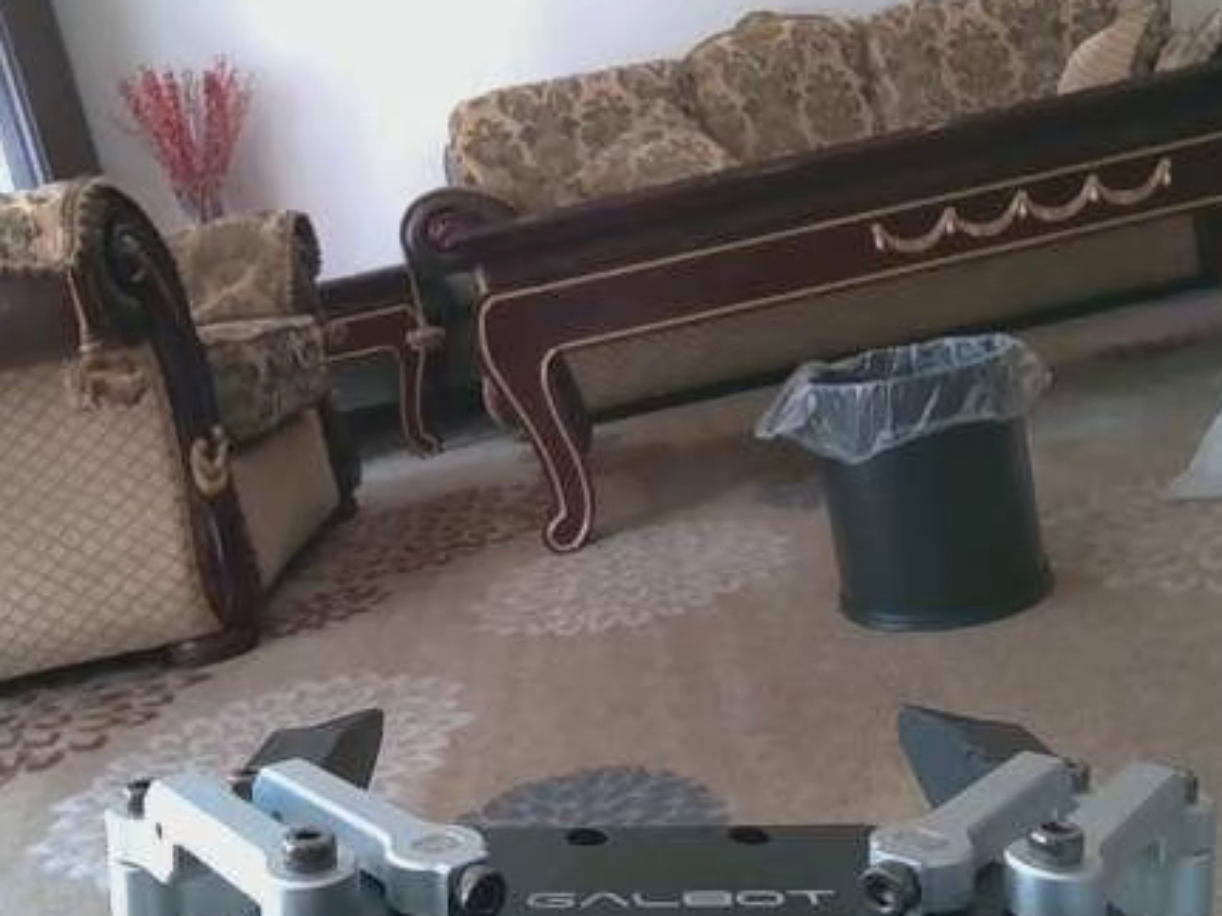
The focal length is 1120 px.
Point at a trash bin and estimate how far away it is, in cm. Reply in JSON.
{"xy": [917, 429], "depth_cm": 108.7}
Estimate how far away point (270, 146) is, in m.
3.63
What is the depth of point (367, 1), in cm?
355.4
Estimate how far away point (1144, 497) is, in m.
1.39
